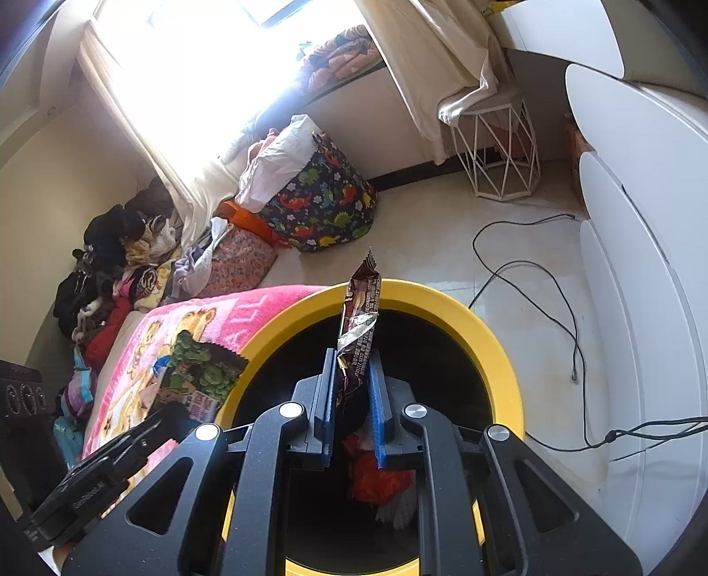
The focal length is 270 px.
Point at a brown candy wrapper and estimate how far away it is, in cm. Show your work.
Position in the image: (359, 313)
Edges: (340, 326), (373, 332)
Apparent span = √((373 - 340)² + (332 - 326)²) = 34 px
Actual span ≈ 1.6 cm
Depth = focal length · actual span / apparent span = 270 · 1.6 / 34 = 12.7 cm
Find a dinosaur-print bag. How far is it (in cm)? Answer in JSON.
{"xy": [325, 207], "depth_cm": 114.6}
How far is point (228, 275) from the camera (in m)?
1.389
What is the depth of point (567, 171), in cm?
81.8
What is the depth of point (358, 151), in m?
1.293
